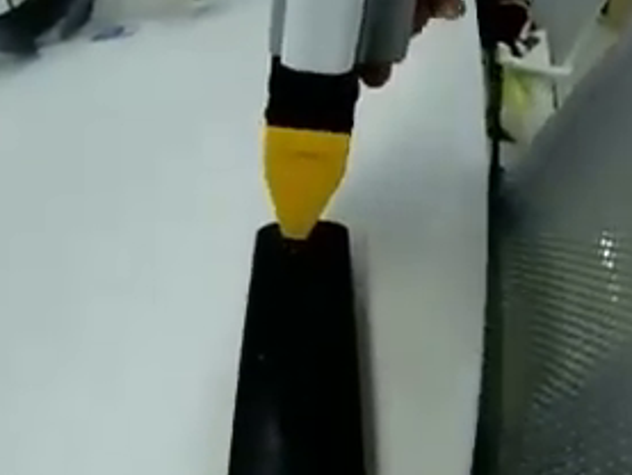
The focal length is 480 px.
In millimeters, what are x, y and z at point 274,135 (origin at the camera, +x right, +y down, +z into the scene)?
(-12, -31, 146)

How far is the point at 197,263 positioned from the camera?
0.201 metres

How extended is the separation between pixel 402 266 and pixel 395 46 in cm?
9.7

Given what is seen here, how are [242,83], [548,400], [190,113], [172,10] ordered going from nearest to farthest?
[548,400]
[190,113]
[242,83]
[172,10]

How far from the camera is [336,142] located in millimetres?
146

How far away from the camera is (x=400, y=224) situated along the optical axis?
223 mm

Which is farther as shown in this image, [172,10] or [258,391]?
[172,10]

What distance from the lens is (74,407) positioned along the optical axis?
0.146m

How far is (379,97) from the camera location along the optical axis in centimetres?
32.7

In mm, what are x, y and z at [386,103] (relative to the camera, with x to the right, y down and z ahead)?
(49, -92, 321)

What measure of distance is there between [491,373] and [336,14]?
0.469ft

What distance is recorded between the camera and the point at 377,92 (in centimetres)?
33.4

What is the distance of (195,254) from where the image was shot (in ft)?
0.674

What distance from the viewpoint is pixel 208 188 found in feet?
0.791

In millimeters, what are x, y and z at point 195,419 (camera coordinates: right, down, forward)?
(-39, 59, 147)

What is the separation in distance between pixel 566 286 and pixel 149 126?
25.4cm

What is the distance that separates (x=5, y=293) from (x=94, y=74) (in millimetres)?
255

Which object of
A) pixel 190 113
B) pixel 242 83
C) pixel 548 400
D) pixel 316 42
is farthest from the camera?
pixel 242 83

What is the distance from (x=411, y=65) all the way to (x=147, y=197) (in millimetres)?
253

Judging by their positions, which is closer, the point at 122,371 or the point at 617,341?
the point at 617,341

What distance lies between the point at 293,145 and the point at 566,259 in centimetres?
11.1

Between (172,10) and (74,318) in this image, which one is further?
(172,10)

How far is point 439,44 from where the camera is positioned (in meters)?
0.431
